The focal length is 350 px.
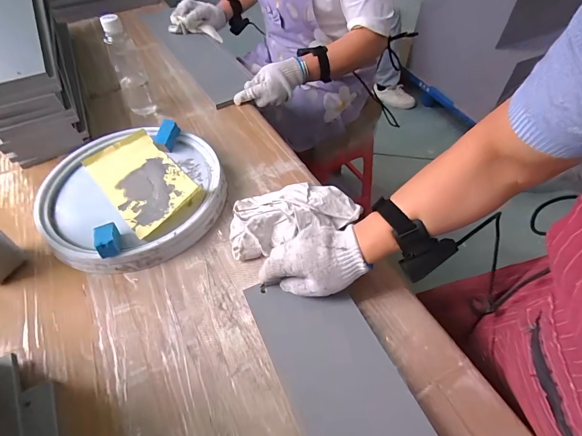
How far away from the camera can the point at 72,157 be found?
61.8cm

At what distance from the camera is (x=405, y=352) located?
428mm

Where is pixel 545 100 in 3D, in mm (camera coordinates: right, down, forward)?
(193, -90, 262)

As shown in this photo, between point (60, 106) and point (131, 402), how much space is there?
1.714ft

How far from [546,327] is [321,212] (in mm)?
296

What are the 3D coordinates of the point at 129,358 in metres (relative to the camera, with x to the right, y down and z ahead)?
(-0.204, 0.177, 0.436)

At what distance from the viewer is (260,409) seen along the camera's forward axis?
1.297 feet

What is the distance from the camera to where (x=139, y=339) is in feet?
1.475

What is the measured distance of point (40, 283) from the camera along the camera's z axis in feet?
1.657

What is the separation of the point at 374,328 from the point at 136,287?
0.335m

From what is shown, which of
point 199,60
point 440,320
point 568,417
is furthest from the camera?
point 199,60

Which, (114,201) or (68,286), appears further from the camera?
(114,201)

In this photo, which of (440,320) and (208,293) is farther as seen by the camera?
(440,320)

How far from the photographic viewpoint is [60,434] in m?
0.385

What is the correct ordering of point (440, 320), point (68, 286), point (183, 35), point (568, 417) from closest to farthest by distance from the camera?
point (568, 417) → point (68, 286) → point (440, 320) → point (183, 35)

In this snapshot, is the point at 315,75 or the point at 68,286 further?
the point at 315,75

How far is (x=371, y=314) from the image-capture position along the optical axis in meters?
0.453

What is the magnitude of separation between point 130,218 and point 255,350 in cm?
29.1

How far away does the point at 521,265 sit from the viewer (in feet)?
1.662

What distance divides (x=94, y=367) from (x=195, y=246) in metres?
0.202

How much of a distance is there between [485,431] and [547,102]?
1.098 ft

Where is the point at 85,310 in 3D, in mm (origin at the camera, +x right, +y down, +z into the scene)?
(-284, 128, 478)

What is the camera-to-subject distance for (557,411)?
31.1 centimetres
